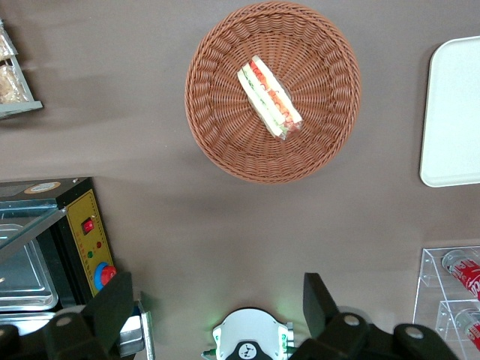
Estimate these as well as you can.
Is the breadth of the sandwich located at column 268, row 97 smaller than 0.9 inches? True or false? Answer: False
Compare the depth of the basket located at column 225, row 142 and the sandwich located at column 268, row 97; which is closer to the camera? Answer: The sandwich
